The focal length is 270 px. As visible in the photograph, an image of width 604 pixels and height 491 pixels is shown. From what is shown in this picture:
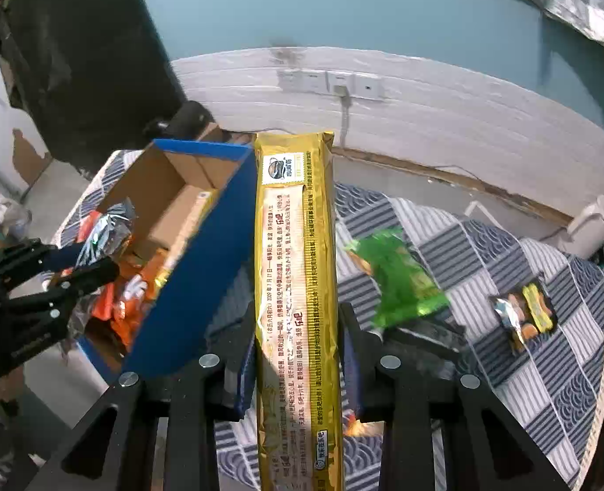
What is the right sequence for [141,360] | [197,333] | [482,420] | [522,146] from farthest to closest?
[522,146], [197,333], [141,360], [482,420]

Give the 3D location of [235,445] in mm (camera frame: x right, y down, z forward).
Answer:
(-72, 220, 232)

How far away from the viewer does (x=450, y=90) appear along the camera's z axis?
56.5 cm

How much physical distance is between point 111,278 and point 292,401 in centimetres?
16.2

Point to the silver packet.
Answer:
(109, 231)

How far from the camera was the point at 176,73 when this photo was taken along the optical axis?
0.889 metres

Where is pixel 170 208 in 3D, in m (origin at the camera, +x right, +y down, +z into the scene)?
(-0.238, -0.067, 0.447)

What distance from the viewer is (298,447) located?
0.081m

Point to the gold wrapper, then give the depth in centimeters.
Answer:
[296,289], 10.2 centimeters

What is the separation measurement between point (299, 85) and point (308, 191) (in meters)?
0.822

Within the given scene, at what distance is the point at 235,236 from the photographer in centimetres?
31.6

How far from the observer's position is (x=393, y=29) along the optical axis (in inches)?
19.37

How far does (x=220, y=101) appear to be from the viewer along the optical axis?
961 millimetres

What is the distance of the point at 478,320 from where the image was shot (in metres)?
0.281

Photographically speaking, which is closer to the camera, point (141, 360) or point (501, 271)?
point (141, 360)

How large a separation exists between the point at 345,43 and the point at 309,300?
29.93 inches

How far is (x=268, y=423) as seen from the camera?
0.085 m

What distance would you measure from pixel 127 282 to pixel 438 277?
0.390 m

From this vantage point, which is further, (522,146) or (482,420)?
(522,146)

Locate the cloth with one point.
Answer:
[552,376]
